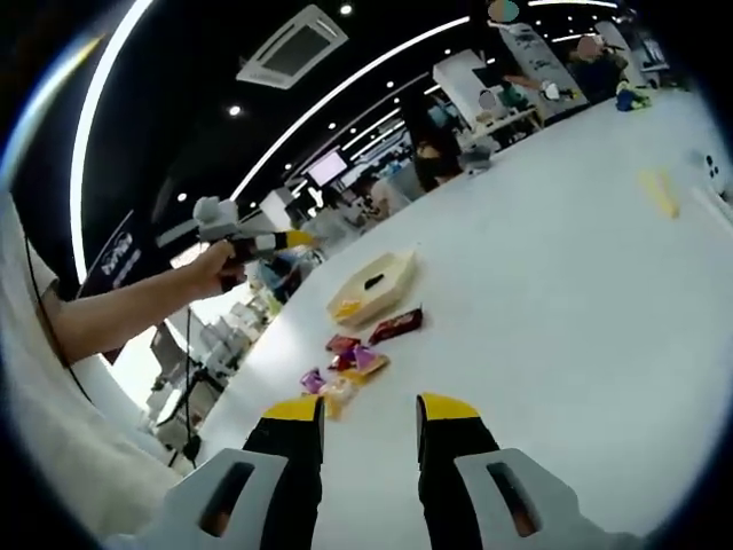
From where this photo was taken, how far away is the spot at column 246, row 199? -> About 5.17m.
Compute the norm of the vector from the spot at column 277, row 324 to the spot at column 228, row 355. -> About 2.05m.
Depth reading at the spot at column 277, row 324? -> About 0.87m.
